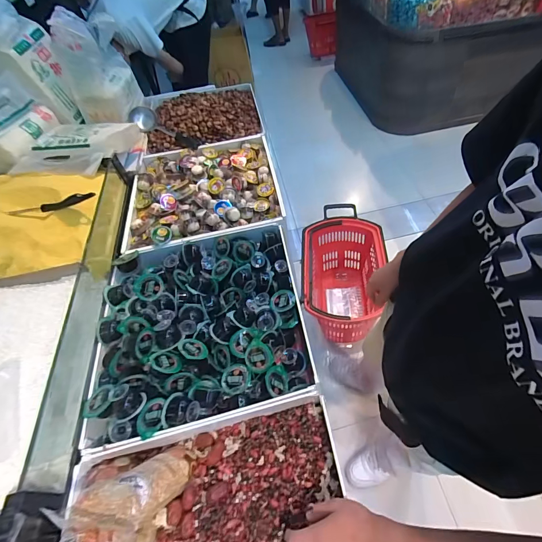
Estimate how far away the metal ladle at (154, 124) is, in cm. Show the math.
Edges: (134, 108), (194, 150)
Physical span ≈ 25.6 cm
Apparent span = √((194 - 134)² + (150 - 108)²) = 73 px
Focal length ≈ 320 px
Depth = focal length × physical span / apparent span = 320 × 25.6 / 73 = 112.2 cm
